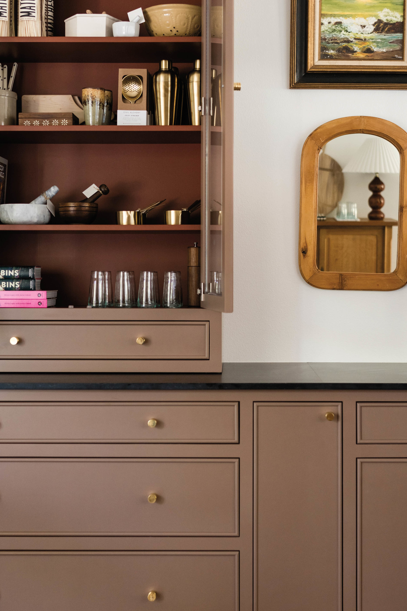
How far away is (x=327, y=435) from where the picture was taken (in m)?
2.30

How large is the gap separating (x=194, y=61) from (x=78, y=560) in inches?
74.9

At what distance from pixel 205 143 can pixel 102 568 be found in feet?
4.87

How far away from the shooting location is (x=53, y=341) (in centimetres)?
244

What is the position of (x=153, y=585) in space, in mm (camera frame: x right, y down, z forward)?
(-164, 922, 2316)

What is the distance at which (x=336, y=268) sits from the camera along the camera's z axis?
2.79 m

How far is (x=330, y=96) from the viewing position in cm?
276

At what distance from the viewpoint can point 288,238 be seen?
2805mm

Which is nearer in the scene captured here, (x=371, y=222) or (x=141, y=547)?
(x=141, y=547)

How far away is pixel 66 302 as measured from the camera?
2806 mm

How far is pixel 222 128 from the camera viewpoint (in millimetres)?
2181

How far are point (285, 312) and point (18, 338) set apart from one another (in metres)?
1.07

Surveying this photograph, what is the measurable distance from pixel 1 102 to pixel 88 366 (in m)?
1.05

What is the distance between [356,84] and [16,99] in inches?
53.7

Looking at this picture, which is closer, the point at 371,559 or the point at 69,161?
the point at 371,559

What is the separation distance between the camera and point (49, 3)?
2.51m

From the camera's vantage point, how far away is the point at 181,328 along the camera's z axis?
2420 millimetres

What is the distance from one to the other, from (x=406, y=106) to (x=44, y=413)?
1863mm

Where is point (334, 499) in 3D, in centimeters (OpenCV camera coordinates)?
(44, 65, 231)

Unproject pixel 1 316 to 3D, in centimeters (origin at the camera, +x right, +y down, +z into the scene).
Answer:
(-72, 4, 245)

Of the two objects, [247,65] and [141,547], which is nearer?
[141,547]
